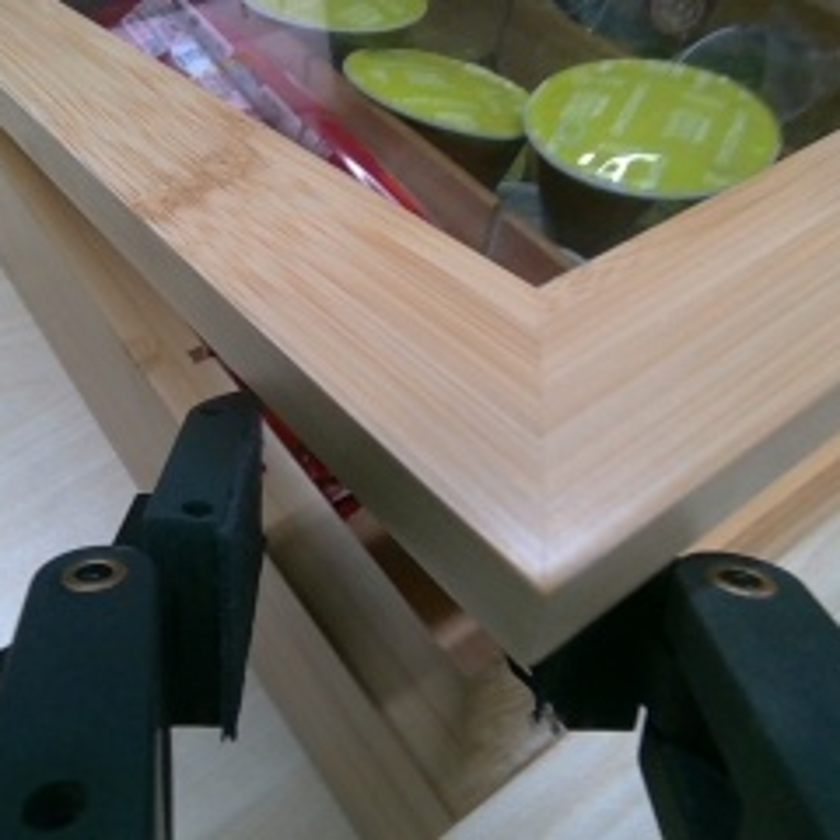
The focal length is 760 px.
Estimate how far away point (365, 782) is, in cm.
11.3
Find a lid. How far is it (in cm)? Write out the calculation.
Pixel: (652, 131)
Edge pixels: (526, 129), (778, 129)
Span in pixels = 778 − 526 = 252 px
Physical span ≈ 5.3 cm
Distance from the camera = focal length × physical span / span in pixels = 760 × 5.3 / 252 = 16.0 cm
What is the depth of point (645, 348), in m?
0.07
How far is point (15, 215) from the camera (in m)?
0.17
